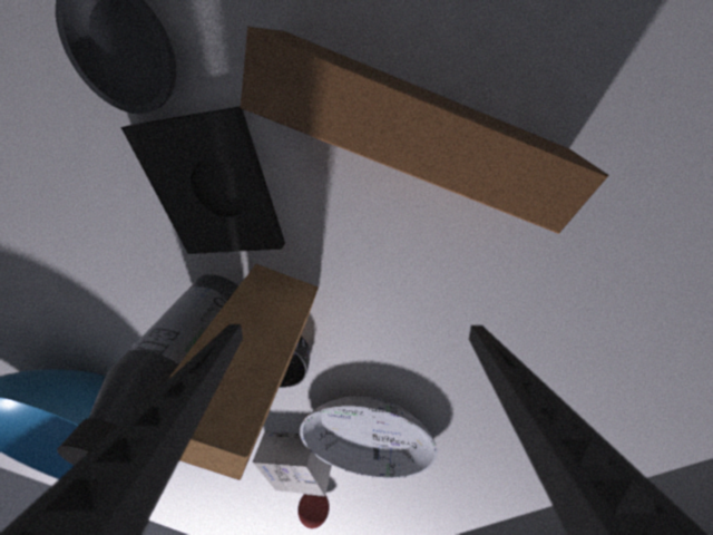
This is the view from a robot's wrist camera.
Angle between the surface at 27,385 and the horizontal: 68°
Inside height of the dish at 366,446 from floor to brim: 2 cm
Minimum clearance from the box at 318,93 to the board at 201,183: 2 cm
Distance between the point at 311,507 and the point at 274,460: 13 cm
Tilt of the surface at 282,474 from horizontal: 0°
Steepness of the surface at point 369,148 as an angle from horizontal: 0°
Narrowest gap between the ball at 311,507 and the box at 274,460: 6 cm
